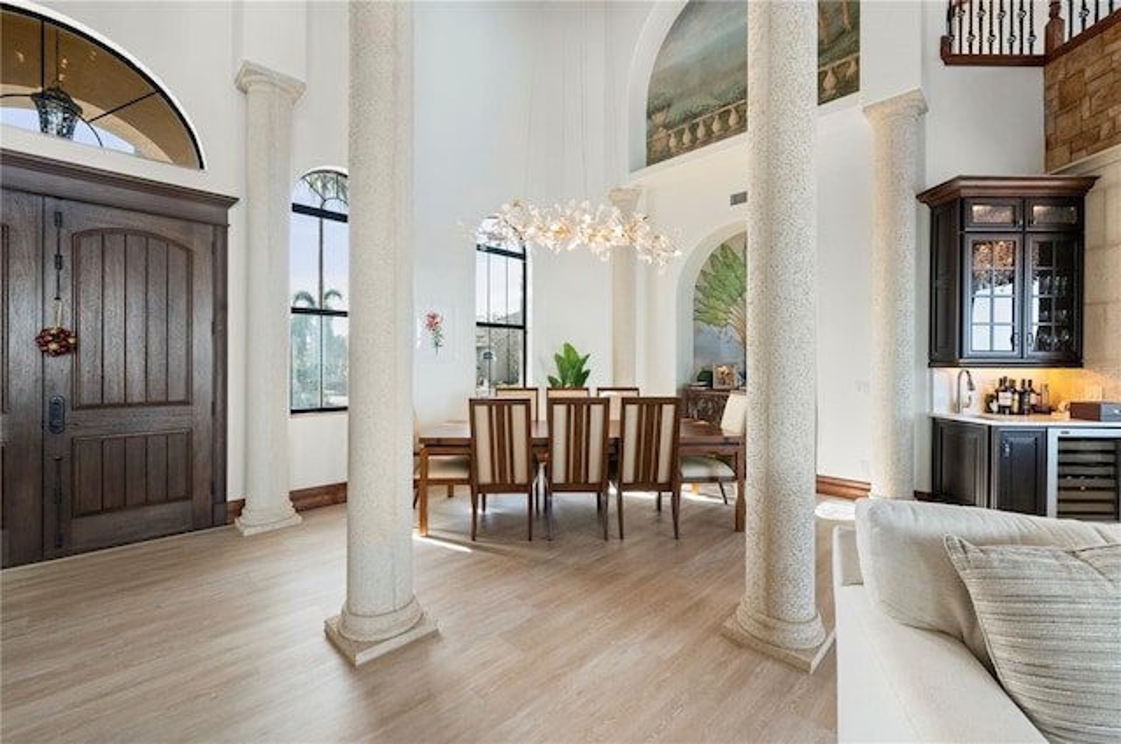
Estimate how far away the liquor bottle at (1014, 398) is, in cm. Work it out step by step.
Endpoints: (1013, 379), (1017, 413)
Real size ≈ 29.8 cm
Size in the image = √((1017 - 1013)² + (413 - 379)²) = 34 px
Focal length ≈ 510 px
Depth = focal length · real size / size in the image = 510 · 29.8 / 34 = 447.0 cm
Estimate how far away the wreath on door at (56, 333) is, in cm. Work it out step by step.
Endpoints: (56, 298), (56, 357)
Real size ≈ 39.2 cm
Size in the image = 357 - 298 = 59 px
Depth = focal length · real size / size in the image = 510 · 39.2 / 59 = 338.8 cm
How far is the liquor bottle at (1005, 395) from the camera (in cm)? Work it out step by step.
Endpoints: (1004, 376), (1006, 414)
Real size ≈ 33.2 cm
Size in the image = √((1006 - 1004)² + (414 - 376)²) = 38 px
Depth = focal length · real size / size in the image = 510 · 33.2 / 38 = 445.6 cm
